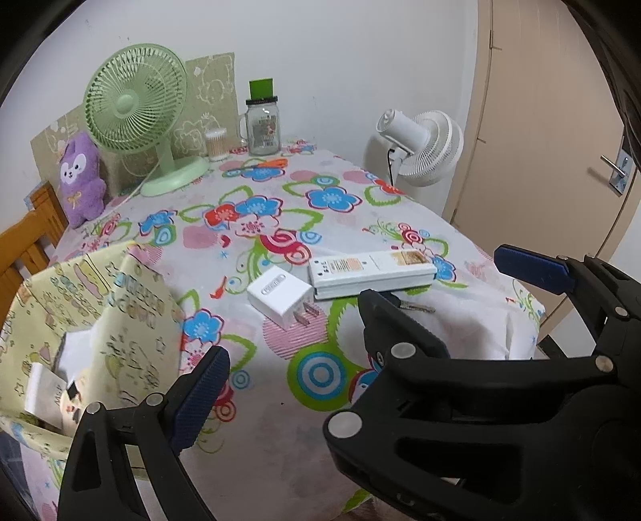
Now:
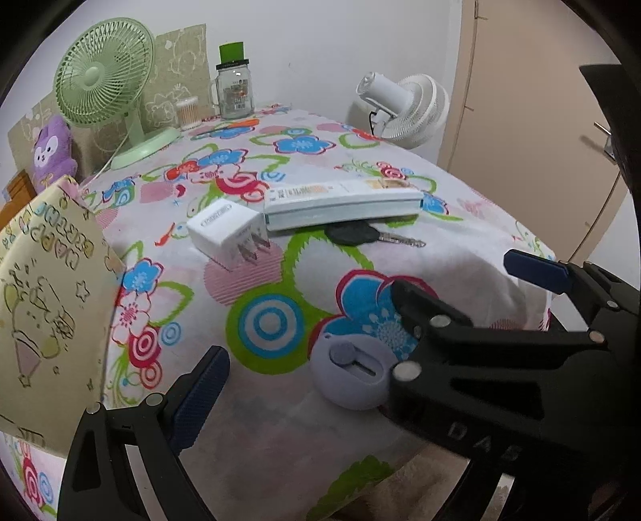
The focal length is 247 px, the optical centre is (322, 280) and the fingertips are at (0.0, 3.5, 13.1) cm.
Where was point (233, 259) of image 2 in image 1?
[288, 321]
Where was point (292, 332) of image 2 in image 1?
[337, 381]
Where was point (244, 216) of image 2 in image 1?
[298, 288]
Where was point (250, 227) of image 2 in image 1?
[303, 298]
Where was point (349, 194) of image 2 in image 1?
[379, 272]
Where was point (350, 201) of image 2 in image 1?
[380, 278]
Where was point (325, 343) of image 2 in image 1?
[361, 390]
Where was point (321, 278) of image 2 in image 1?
[357, 340]
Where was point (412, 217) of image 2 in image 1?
[426, 286]
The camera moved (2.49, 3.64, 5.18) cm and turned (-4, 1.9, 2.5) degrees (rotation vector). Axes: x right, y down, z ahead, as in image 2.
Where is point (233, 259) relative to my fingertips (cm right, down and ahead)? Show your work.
In image 1: (288, 321)
Lens distortion: too large to triangulate
Estimated depth ~ 15.4 cm
Right of the camera ~ -5.9 cm
Down from the camera ~ -1.4 cm
Offset = (right, down, depth) - fingertips = (-5.9, -1.4, 15.4) - (0.0, 3.5, 13.1) = (-5.9, -4.9, 2.3) cm
Between the fingers? no
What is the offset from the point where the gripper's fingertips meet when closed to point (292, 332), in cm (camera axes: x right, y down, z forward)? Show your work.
In image 1: (337, 381)
Lens distortion: too large to triangulate
Estimated depth ~ 13.0 cm
Right of the camera = (x - centre x) * depth / focal length = (292 - 322) * 13.0 / 247 = -1.6 cm
Down from the camera = (y - centre y) * depth / focal length = (332 - 280) * 13.0 / 247 = 2.7 cm
Offset = (right, down, depth) - fingertips = (-1.6, 2.7, 13.0) - (0.0, 3.5, 13.1) = (-1.6, -0.8, -0.1) cm
Between the fingers? yes
